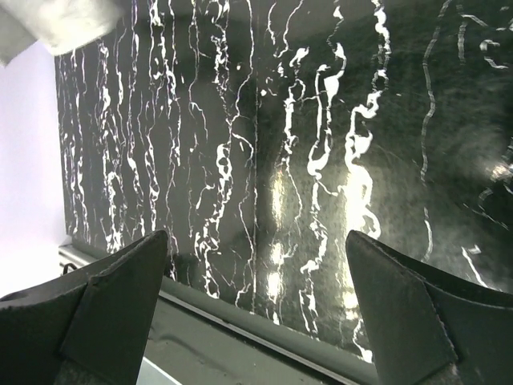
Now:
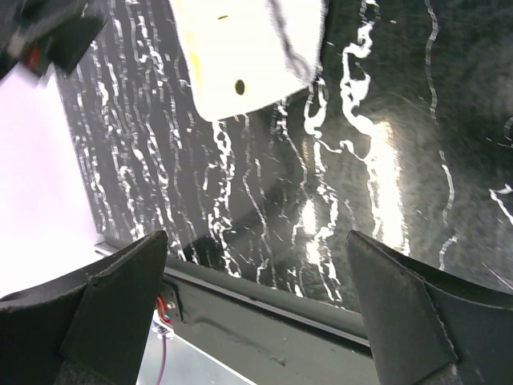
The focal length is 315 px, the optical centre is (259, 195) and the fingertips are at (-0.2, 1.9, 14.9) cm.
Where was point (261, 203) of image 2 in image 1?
[252, 230]
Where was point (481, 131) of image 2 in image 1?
[460, 198]
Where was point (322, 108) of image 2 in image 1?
[326, 154]
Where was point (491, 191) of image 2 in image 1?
[463, 249]
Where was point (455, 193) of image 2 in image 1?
[433, 247]
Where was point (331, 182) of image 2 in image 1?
[324, 220]
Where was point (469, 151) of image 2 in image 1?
[448, 213]
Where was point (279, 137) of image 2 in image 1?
[281, 172]
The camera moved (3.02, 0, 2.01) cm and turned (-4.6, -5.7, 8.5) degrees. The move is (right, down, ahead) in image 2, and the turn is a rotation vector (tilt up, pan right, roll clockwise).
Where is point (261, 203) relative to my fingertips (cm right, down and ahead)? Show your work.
Same point in image 1: (252, 230)
Lens distortion: small
Corrected for the turn = (252, 230) rotated by (4.6, 5.7, -8.5) degrees = (287, 203)
Parallax in x = 287 - 261 = 26 px
Pixels from centre = 287 - 259 = 28 px
Depth = (focal length · move right - pixels from centre · move ahead) / parallax = (315 · 3.02 - 28 · 2.01) / 26 = (951.3 - 56.28) / 26 = 895.02 / 26 = 34.4 cm
Right of the camera = (x - centre x) · depth / focal length = (261 - 259) · 34.4 / 315 = 0.2 cm
Down from the camera = (y - centre y) · depth / focal length = (203 - 195) · 34.4 / 315 = 0.9 cm
From the fingertips = (right, down, depth) - fingertips = (0.2, 0.9, 34.4) - (-0.2, 1.9, 14.9) = (0.4, -1.0, 19.5) cm
Between the fingers? no
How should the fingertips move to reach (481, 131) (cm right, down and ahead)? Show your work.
Same point in image 1: (460, 198)
Lens distortion: small
Corrected for the turn = (460, 198) rotated by (4.6, 5.7, -8.5) degrees = (505, 137)
Parallax in x = 505 - 481 = 24 px
Pixels from centre = 505 - 259 = 246 px
Depth = (focal length · move right - pixels from centre · move ahead) / parallax = (315 · 3.02 - 246 · 2.01) / 24 = (951.3 - 494.46) / 24 = 456.84 / 24 = 19.0 cm
Right of the camera ≈ 13.6 cm
Down from the camera ≈ -3.9 cm
From the fingertips = (right, down, depth) - fingertips = (13.6, -3.9, 19.0) - (-0.2, 1.9, 14.9) = (13.8, -5.8, 4.1) cm
Between the fingers? no
